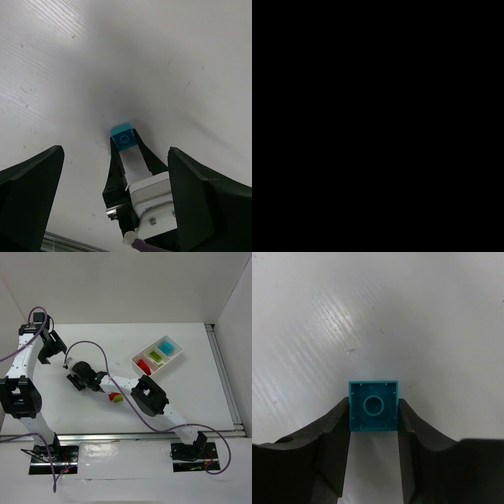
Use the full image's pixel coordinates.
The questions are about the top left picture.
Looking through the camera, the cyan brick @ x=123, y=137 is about 31.1 cm away.
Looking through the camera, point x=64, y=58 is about 26.9 cm away.
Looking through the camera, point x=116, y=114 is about 31.5 cm away.
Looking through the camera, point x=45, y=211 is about 11.5 cm away.
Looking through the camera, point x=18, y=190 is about 8.6 cm away.
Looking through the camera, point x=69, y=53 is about 26.8 cm away.
